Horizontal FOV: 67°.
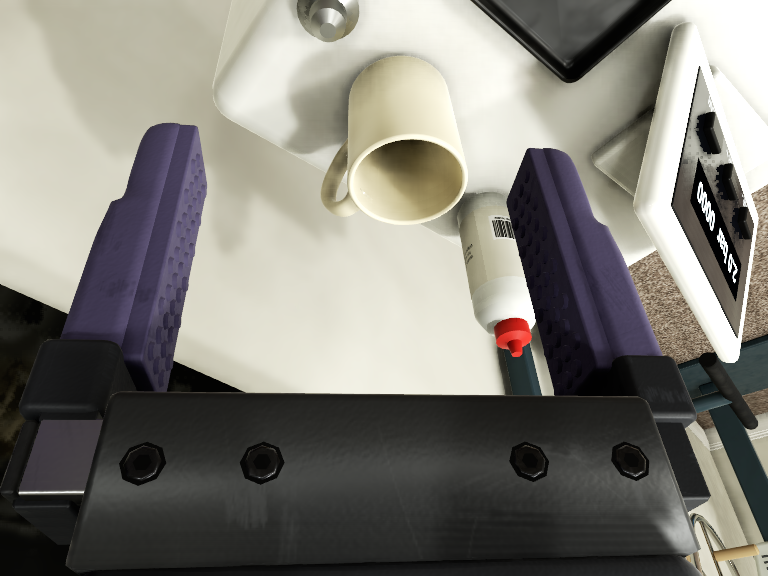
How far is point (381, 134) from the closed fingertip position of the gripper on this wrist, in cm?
23.9

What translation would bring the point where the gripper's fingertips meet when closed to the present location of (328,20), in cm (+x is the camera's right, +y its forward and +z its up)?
(-2.9, 22.2, 13.5)

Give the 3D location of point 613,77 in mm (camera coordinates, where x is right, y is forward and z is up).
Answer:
(173, 435, 159)

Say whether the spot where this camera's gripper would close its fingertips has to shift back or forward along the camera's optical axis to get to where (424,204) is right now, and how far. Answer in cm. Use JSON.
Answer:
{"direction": "forward", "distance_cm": 28.9}

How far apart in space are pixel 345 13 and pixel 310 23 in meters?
0.02

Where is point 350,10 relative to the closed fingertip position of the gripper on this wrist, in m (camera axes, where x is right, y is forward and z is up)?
(-0.017, 0.236, 0.149)

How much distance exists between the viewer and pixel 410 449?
0.07 metres

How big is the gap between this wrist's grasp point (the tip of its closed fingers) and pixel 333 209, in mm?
292

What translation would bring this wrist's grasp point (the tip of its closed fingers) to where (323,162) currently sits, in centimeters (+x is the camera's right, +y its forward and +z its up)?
(-4.7, 35.9, 7.9)

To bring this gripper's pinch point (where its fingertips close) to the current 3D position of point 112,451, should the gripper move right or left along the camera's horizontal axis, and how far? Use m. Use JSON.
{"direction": "left", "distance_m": 0.026}

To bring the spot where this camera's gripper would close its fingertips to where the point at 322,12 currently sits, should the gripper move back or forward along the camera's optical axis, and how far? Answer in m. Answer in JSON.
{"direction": "forward", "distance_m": 0.221}

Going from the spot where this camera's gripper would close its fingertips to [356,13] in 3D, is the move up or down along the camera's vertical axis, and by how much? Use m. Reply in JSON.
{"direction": "up", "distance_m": 0.149}

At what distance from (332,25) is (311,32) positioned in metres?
0.03

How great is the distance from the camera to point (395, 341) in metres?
0.98

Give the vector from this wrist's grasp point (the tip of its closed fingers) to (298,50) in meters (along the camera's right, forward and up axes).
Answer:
(-0.056, 0.277, 0.140)

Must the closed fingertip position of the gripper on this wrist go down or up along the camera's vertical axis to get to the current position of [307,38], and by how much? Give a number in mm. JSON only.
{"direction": "up", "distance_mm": 146}

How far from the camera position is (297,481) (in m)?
0.06

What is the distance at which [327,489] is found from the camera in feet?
0.21

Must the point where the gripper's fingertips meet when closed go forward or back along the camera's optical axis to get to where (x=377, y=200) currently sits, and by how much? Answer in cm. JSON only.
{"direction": "forward", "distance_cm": 28.7}

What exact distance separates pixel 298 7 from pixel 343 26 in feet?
0.11
